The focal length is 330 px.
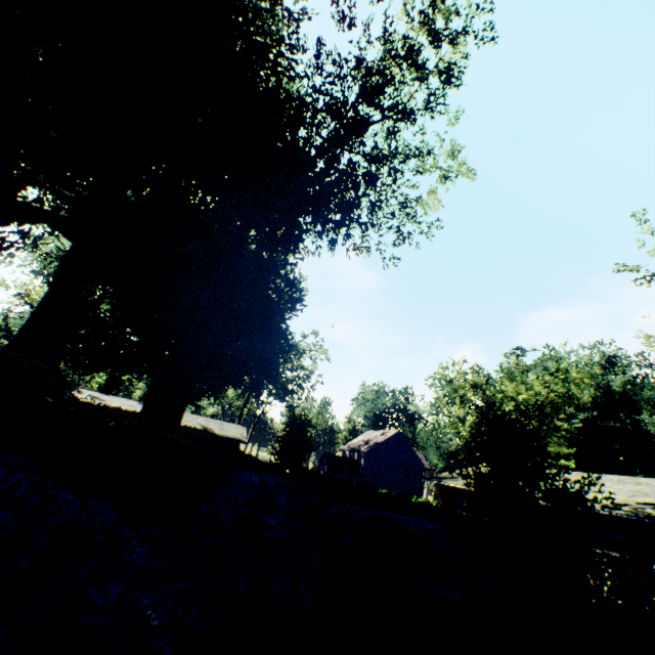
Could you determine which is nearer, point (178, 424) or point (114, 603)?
point (114, 603)

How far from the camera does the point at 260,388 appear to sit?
3756 centimetres

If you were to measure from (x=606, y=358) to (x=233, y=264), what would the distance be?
2817 inches

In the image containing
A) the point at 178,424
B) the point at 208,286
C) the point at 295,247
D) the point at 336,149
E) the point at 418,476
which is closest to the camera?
the point at 178,424

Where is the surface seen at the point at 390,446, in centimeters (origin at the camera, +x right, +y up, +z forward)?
(998, -1891, 5194)

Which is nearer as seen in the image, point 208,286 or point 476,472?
point 476,472

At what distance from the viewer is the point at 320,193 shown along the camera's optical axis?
20.4 m

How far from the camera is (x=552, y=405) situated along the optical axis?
38969mm

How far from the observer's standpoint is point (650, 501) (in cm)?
1503

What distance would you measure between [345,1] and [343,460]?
1999 inches

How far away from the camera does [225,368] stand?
143 ft

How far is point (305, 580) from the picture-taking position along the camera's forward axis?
6094mm

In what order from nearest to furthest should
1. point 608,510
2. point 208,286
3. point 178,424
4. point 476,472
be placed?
point 476,472 → point 178,424 → point 608,510 → point 208,286

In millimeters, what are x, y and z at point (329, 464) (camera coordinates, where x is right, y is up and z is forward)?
(227, -20208, 48438)

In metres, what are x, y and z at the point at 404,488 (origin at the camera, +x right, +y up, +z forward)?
(11.95, -24.93, 50.66)

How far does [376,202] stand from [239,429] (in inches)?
1528

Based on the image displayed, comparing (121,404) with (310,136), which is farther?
(121,404)

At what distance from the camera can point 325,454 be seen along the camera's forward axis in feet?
165

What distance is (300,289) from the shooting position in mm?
33875

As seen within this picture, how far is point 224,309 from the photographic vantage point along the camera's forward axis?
30.2m

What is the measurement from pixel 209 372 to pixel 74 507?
121 feet

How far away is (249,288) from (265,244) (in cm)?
592

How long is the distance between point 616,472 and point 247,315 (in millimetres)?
77688
